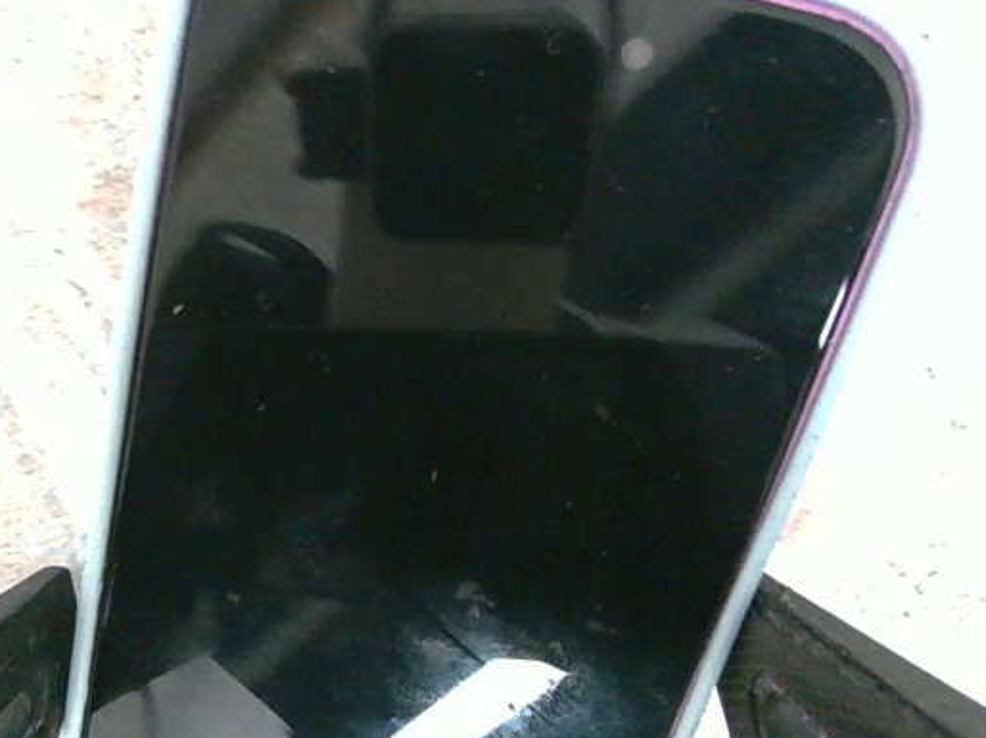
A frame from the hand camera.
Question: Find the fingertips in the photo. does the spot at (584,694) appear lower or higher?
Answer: lower

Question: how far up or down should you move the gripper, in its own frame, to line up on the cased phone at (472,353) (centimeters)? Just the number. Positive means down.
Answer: -3.3

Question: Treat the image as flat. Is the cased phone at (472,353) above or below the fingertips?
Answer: above

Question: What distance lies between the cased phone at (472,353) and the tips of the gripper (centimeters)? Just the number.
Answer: 3.5

